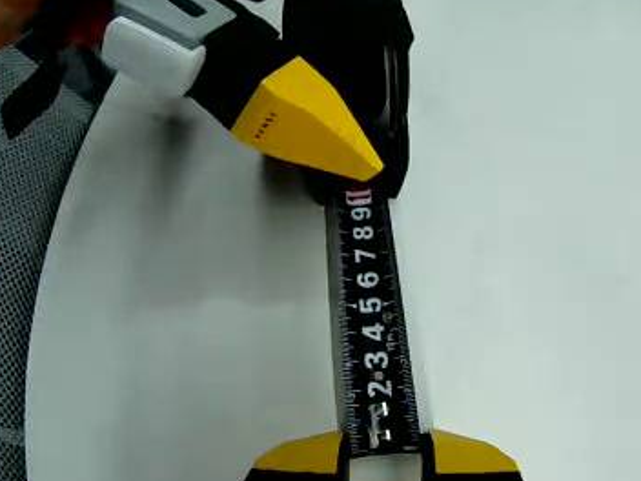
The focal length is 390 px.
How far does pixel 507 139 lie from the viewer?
0.581 ft

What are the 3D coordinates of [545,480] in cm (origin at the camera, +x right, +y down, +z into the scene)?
(7.9, 9.0, 10.4)

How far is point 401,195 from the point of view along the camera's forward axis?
17.2cm

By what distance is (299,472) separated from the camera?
0.080m

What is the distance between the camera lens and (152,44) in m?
0.099

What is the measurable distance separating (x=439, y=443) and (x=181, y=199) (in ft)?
0.539

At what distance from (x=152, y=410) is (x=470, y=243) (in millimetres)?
156

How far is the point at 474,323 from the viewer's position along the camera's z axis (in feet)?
0.456

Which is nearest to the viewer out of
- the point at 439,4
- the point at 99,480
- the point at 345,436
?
the point at 345,436

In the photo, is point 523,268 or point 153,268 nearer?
point 523,268

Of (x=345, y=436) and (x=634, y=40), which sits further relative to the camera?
(x=634, y=40)

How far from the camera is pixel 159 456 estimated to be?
13.3 centimetres

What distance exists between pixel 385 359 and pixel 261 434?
2.36 inches

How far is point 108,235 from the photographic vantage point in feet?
0.626

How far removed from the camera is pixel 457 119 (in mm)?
188

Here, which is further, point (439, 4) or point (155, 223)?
point (439, 4)

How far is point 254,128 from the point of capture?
0.397ft

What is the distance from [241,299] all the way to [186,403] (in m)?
0.050

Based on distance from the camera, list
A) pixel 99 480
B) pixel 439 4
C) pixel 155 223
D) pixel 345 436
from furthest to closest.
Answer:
pixel 439 4 > pixel 155 223 > pixel 99 480 > pixel 345 436

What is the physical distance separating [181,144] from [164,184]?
0.092ft

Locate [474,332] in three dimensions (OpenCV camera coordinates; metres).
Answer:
(0.059, 0.036, 0.137)

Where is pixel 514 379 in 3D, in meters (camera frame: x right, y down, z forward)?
(0.071, 0.053, 0.125)
